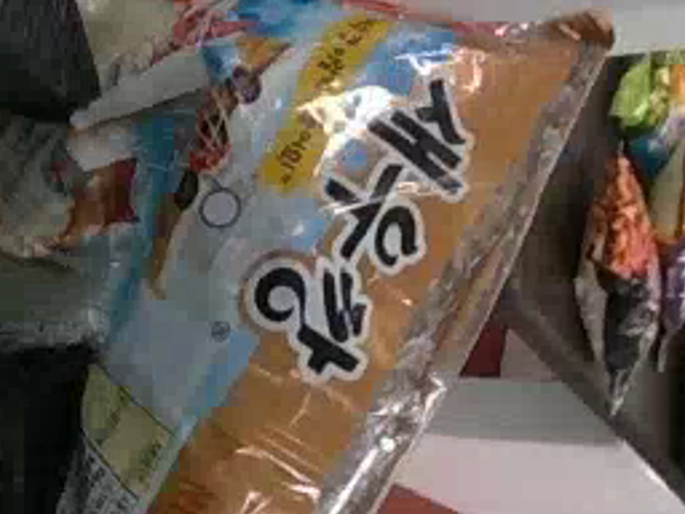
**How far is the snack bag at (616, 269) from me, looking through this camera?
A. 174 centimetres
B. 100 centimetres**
B

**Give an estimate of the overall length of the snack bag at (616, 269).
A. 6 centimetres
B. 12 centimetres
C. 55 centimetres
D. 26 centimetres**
D

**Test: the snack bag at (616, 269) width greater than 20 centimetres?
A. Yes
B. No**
B

